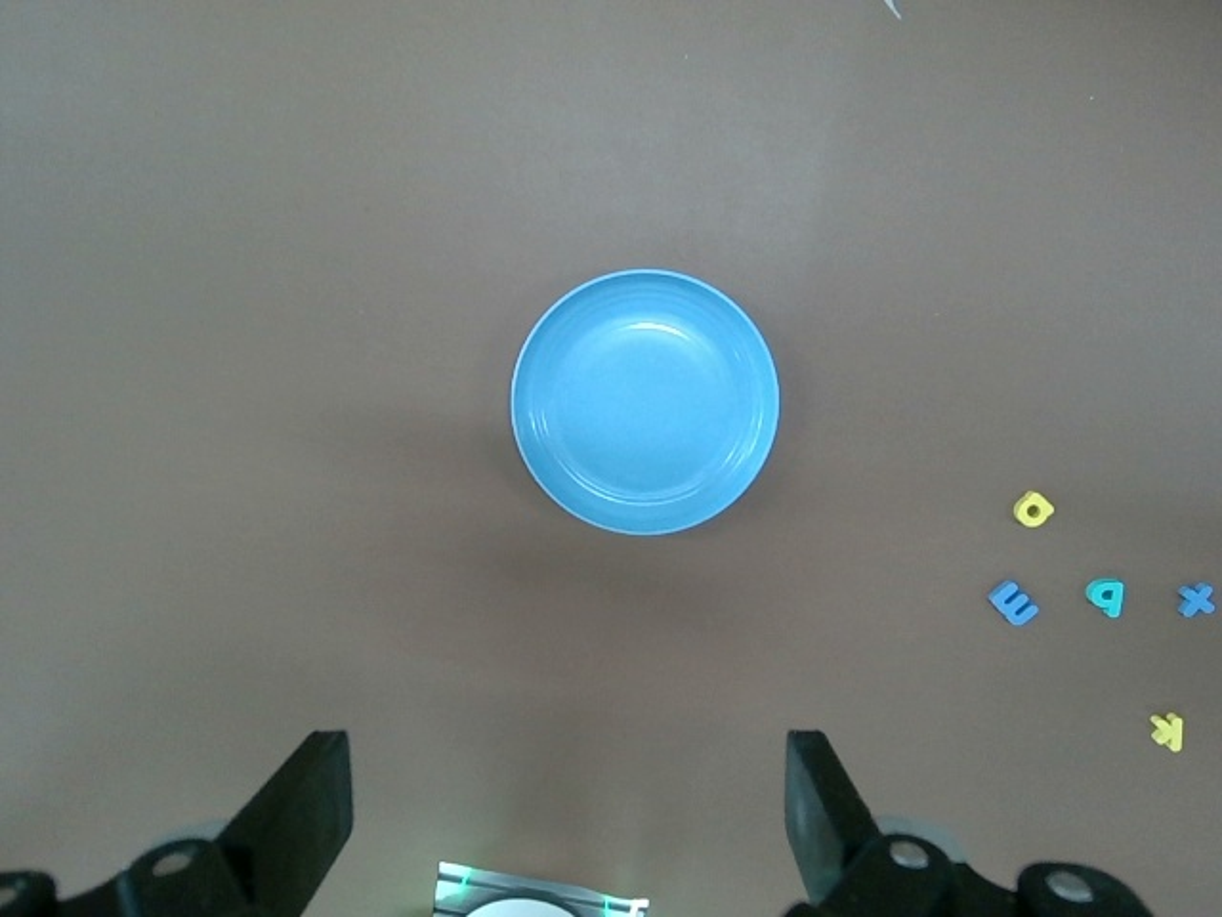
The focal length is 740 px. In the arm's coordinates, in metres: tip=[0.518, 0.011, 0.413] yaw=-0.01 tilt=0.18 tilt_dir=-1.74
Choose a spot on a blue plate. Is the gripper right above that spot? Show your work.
Blue plate: at (646, 396)
Spot straight below the gripper: (618, 404)
Gap right in the image ≈ 0.021 m
Gap up in the image ≈ 0.006 m
Image right, in the arm's axes = (cos(yaw), sin(yaw)) = (cos(-0.01), sin(-0.01)) = (1.000, -0.010)
Image up, in the arm's axes = (-sin(yaw), cos(yaw)) = (0.010, 1.000)
Move = gap right × image right + gap up × image up = 0.021 × (1.000, -0.010) + 0.006 × (0.010, 1.000) = (0.021, 0.006) m
Goal = tip + move = (0.518, 0.011) + (0.021, 0.006) = (0.539, 0.017) m
Distance to move = √(0.021² + 0.006²) = 0.022 m
Lined up (within 0.02 m)? 0.022 ≥ 0.02, so no
